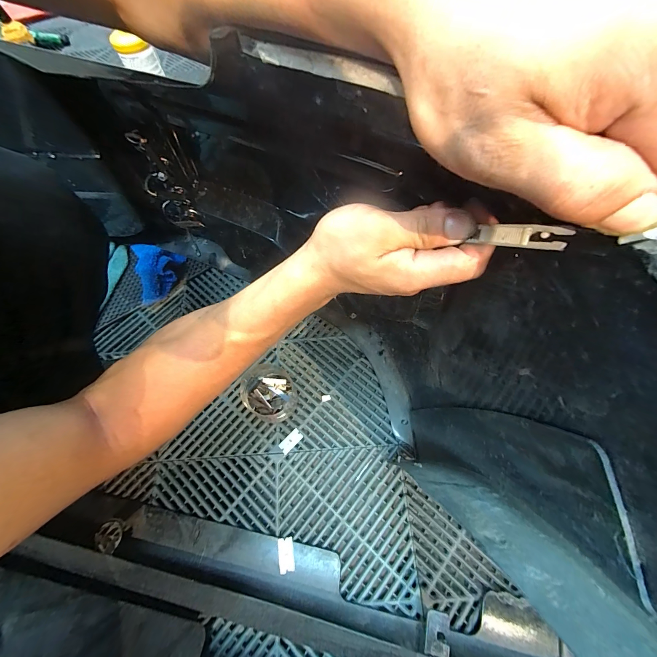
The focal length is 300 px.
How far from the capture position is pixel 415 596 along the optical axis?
39.9cm

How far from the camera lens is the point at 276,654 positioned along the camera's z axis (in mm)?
381

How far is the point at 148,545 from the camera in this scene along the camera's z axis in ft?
1.410

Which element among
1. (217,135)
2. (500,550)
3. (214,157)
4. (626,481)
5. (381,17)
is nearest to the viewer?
(381,17)

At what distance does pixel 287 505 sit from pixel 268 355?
9.80 inches

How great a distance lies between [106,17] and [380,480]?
1.886ft

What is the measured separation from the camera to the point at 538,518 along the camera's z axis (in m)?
0.204

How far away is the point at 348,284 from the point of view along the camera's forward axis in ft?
0.715

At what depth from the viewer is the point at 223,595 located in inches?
14.99

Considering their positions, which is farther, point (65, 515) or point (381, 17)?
point (65, 515)

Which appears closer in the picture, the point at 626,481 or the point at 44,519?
the point at 626,481

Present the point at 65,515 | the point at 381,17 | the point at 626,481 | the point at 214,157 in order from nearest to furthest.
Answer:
the point at 381,17 → the point at 626,481 → the point at 214,157 → the point at 65,515

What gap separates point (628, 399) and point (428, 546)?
1.338ft

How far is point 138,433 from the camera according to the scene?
0.770 ft

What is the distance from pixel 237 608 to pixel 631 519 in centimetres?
44.0

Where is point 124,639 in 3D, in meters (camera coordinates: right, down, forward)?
(-0.249, 0.380, 0.361)

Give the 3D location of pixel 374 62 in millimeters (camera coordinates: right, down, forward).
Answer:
(23, -134, 149)

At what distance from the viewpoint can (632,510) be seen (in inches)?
5.51

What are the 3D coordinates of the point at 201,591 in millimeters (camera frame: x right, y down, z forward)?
(-165, 344, 386)

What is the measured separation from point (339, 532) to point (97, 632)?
32.0 centimetres

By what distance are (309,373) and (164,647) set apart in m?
0.389

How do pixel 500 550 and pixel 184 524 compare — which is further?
pixel 184 524

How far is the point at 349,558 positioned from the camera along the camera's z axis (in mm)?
426
